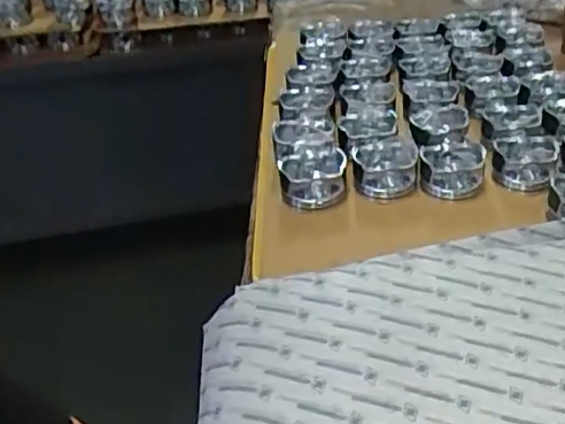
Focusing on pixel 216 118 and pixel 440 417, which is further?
pixel 216 118

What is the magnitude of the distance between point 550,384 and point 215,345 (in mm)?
328

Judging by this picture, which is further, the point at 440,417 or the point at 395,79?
the point at 395,79

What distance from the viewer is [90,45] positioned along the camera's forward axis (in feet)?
5.262

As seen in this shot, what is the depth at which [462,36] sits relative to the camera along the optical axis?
3.598ft

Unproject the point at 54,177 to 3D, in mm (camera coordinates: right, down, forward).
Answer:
(-548, -88, 1703)

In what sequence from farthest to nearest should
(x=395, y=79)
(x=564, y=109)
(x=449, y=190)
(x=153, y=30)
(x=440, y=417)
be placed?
(x=153, y=30) > (x=395, y=79) > (x=564, y=109) > (x=449, y=190) > (x=440, y=417)

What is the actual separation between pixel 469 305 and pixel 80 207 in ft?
4.203

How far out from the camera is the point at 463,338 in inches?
23.89

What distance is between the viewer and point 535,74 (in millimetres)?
962

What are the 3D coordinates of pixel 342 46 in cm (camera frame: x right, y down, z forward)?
(10.4, -28.7, 111.2)

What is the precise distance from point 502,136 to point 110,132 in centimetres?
109.7

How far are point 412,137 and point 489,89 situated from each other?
20.2 centimetres

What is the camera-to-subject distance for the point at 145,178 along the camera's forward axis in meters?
1.721

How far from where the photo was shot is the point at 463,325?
61.9 centimetres

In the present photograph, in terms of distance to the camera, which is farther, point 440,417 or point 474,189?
point 474,189

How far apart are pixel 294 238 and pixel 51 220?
1.090 meters

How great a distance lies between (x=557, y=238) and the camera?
0.701 meters

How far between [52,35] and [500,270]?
133.1 cm

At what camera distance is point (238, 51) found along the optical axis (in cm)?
160.1

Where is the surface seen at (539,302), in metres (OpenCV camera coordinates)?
(0.257, 0.092, 0.632)

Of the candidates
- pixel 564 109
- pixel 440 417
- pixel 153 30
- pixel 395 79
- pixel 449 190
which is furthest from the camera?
pixel 153 30

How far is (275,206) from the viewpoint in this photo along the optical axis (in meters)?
0.812
